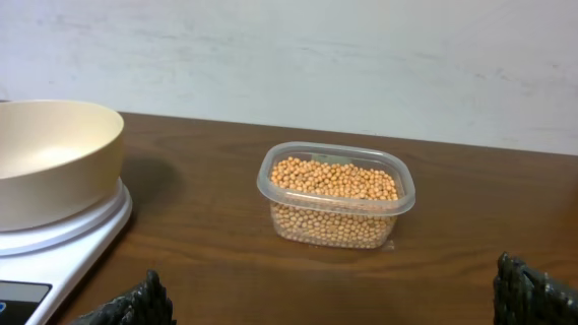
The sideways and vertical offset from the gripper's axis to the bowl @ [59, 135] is 11.4 inches to the left and 1.2 inches down.
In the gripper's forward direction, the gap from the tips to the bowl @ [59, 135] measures 10.7 inches.
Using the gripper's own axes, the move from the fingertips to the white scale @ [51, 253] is 9.0 inches to the left, 3.9 inches down and 6.0 inches forward.
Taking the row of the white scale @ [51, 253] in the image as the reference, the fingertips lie below it.
